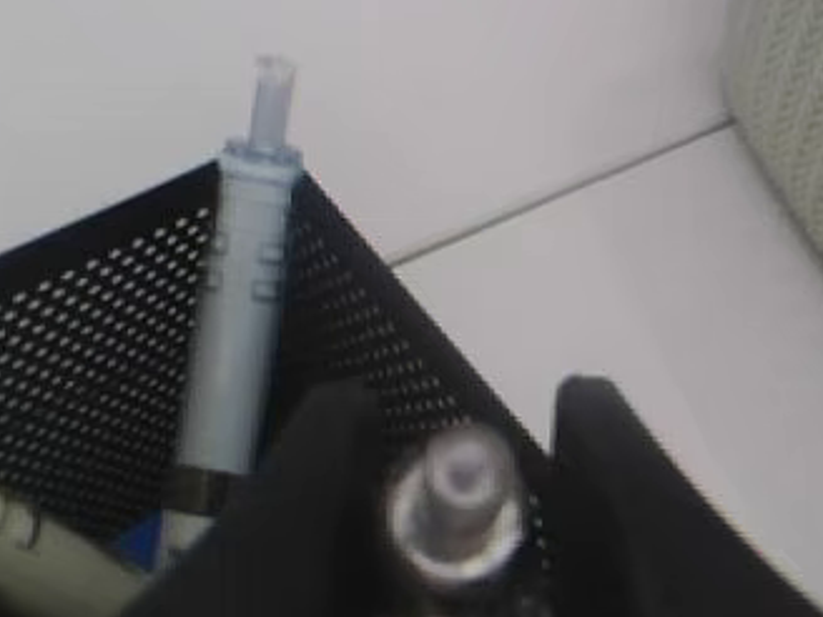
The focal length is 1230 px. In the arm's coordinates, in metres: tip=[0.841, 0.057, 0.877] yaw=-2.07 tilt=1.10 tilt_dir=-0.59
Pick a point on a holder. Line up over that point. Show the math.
Holder: at (13, 364)
Where the gripper would land: below the picture
Offset right in the picture ≈ -0.052 m
Offset up in the picture ≈ 0.026 m
Picture right, in the arm's axes = (cos(yaw), sin(yaw)) = (cos(-2.07), sin(-2.07)) = (-0.479, -0.878)
Picture up, in the arm's axes = (-sin(yaw), cos(yaw)) = (0.878, -0.479)
Move = offset right × picture right + offset up × picture up = -0.052 × (-0.479, -0.878) + 0.026 × (0.878, -0.479) = (0.048, 0.033) m
Target = tip + move = (0.841, 0.057) + (0.048, 0.033) = (0.889, 0.090) m
Distance to move = √(0.048² + 0.033²) = 0.058 m
Lined up before moving (within 0.02 m)? 0.058 ≥ 0.02, so no
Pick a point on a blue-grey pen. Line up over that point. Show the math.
Blue-grey pen: at (244, 264)
Where the gripper would land: below the picture
Offset right in the picture ≈ -0.024 m
Offset up in the picture ≈ 0.034 m
Picture right, in the arm's axes = (cos(yaw), sin(yaw)) = (cos(-2.07), sin(-2.07)) = (-0.479, -0.878)
Picture up, in the arm's axes = (-sin(yaw), cos(yaw)) = (0.878, -0.479)
Move = offset right × picture right + offset up × picture up = -0.024 × (-0.479, -0.878) + 0.034 × (0.878, -0.479) = (0.041, 0.005) m
Target = tip + move = (0.841, 0.057) + (0.041, 0.005) = (0.882, 0.062) m
Distance to move = √(0.041² + 0.005²) = 0.041 m
Lined up before moving (within 0.02 m)? 0.041 ≥ 0.02, so no
